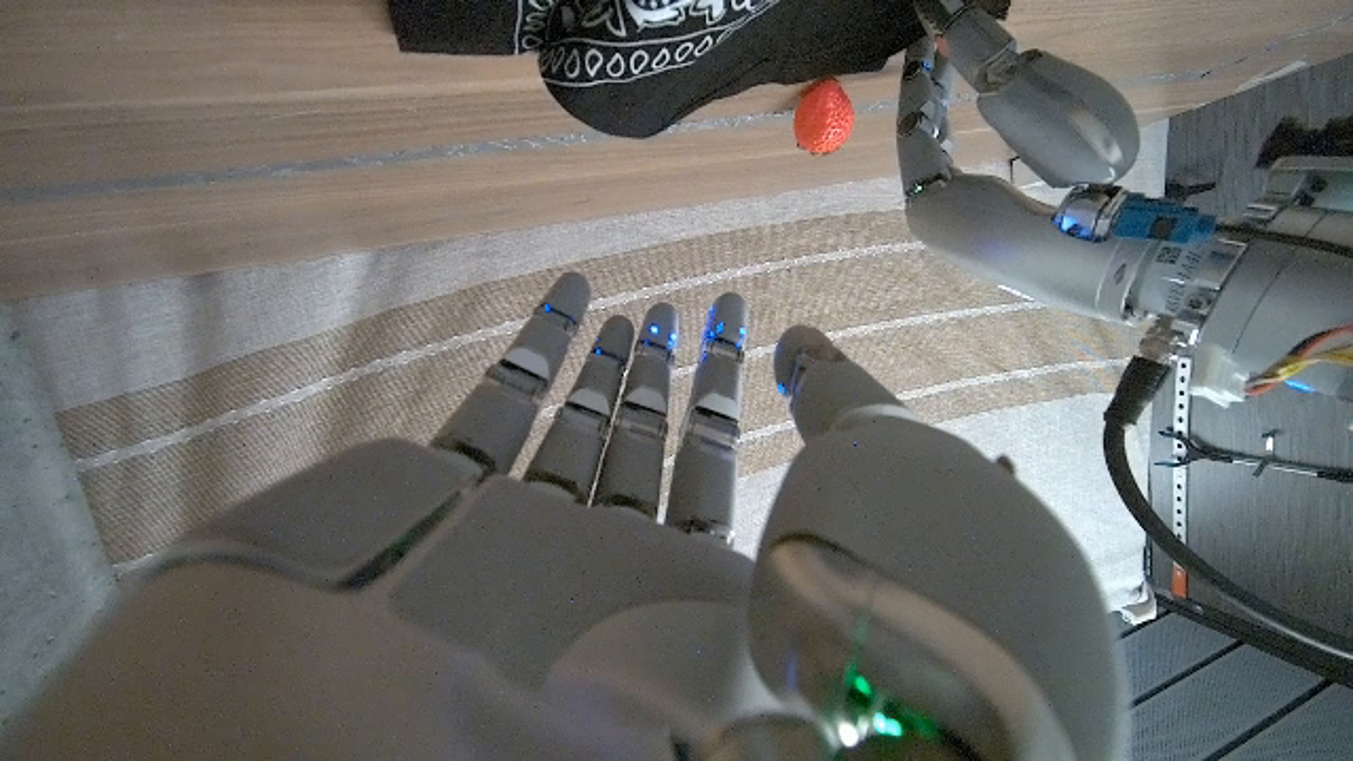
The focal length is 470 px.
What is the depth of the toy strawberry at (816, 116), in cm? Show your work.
True size ~ 4.4 cm
Endpoints: (793, 116), (855, 116)
Size in pixels = 855 - 793 = 62 px
Distance = focal length * true size / size in pixels = 470 * 4.4 / 62 = 33.4 cm
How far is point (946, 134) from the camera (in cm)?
27.7
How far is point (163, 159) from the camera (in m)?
0.27
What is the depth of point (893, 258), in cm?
72.7
